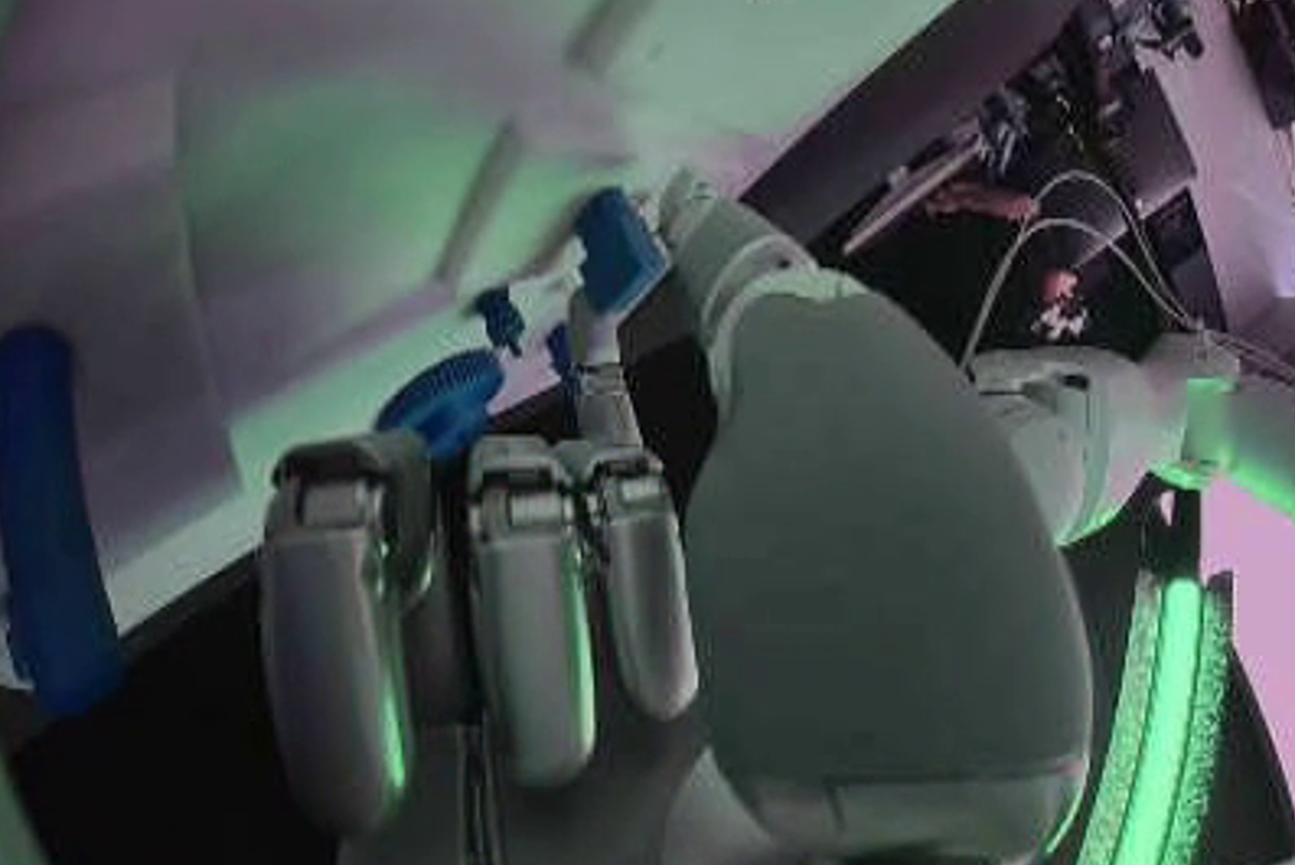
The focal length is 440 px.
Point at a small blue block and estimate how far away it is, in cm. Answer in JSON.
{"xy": [621, 266], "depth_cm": 12.2}
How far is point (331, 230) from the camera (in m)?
0.07
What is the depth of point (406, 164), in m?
0.07
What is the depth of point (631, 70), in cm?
8.8
